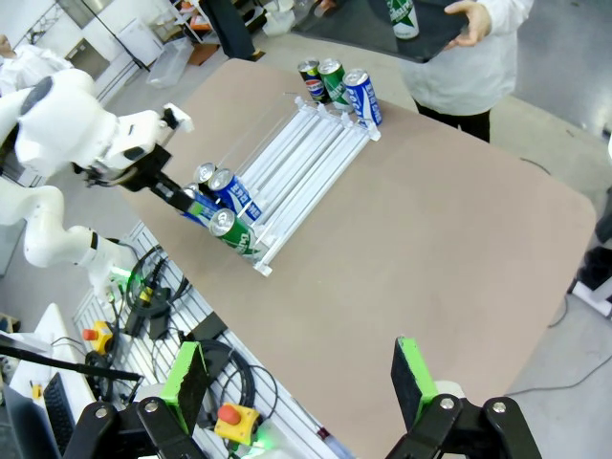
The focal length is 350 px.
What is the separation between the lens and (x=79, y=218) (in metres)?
2.790

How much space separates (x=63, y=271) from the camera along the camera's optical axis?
2572mm

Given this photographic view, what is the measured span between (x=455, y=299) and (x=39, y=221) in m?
0.984

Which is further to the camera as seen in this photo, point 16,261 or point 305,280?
point 16,261

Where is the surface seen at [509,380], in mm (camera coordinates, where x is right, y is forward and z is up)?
(308, 435, -215)

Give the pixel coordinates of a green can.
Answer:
[402, 17]

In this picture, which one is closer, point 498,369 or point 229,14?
point 498,369

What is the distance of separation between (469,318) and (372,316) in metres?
0.160

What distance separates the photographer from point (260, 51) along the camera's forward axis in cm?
266.3

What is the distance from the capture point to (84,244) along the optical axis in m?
0.861

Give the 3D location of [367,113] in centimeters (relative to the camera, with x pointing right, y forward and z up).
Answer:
(12.7, 68.4, 26.1)

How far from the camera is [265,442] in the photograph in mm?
657

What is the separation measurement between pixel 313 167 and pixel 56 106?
516mm

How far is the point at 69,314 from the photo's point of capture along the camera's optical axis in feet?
7.554

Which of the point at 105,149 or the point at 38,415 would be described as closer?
the point at 105,149

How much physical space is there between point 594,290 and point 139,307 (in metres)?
1.693

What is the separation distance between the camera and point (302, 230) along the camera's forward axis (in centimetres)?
68.3

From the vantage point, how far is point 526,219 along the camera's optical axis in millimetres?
522
